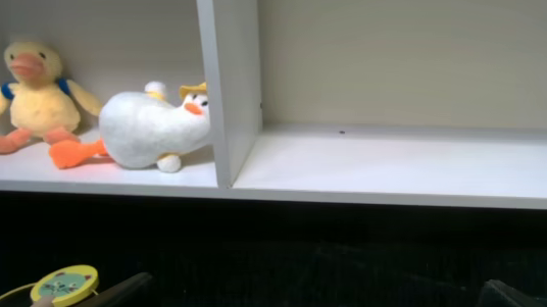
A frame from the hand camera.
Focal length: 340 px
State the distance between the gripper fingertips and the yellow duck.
429 mm
